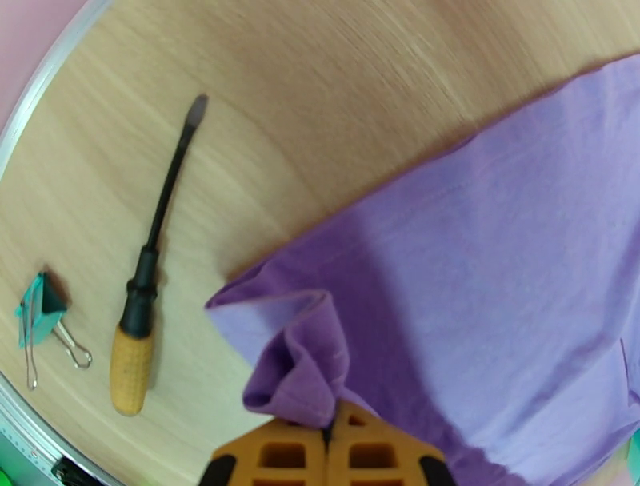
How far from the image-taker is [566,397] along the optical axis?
19.6 cm

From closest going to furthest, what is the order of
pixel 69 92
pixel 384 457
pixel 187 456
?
1. pixel 384 457
2. pixel 69 92
3. pixel 187 456

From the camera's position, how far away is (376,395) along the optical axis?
16.8cm

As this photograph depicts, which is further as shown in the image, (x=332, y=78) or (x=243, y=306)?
(x=243, y=306)

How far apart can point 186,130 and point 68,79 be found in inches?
3.08

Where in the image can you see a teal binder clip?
(41, 308)

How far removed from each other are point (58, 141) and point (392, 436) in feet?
0.589

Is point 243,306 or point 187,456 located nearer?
point 243,306

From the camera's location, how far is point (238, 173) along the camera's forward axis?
5.04 inches

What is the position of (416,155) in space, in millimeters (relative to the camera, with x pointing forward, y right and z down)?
(130, 38, -39)

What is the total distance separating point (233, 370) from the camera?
0.158 m

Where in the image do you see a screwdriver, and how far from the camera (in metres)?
(147, 288), 0.130 metres

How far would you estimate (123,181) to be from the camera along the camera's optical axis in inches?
4.89

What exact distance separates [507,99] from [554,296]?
0.115 m

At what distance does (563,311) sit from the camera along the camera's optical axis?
0.164 meters

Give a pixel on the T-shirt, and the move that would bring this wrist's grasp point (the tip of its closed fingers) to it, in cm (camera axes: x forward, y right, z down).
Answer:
[497, 264], offset (5.9, 8.3, -4.2)

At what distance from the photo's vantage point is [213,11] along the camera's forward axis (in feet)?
0.343

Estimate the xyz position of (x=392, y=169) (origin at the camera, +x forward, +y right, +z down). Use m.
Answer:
(0.132, 0.028, -0.033)

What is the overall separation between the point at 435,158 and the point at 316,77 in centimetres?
5.9

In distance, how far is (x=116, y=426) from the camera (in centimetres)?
17.1
